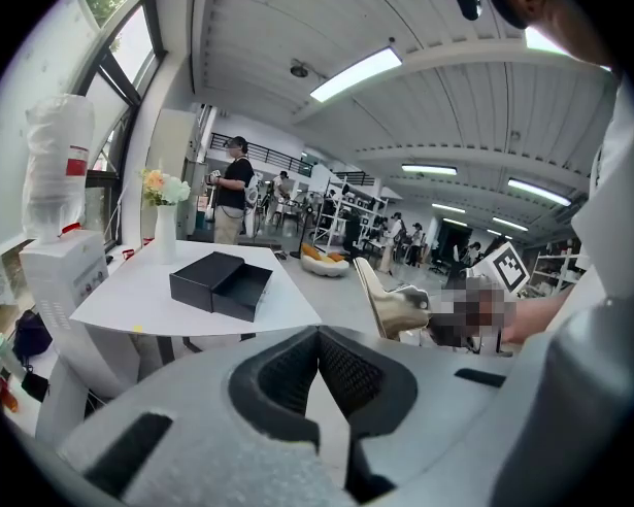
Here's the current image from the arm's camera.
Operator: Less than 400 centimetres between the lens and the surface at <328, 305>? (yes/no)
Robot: yes
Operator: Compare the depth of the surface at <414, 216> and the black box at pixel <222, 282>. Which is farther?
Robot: the surface at <414, 216>
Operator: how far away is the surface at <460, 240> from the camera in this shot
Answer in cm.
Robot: ~453.8 centimetres
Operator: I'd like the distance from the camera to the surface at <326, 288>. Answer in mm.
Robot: ~2369 millimetres
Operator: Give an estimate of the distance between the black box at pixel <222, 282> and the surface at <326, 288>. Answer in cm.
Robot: ~205.7 centimetres
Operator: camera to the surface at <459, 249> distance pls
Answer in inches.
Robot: ~178.5 inches
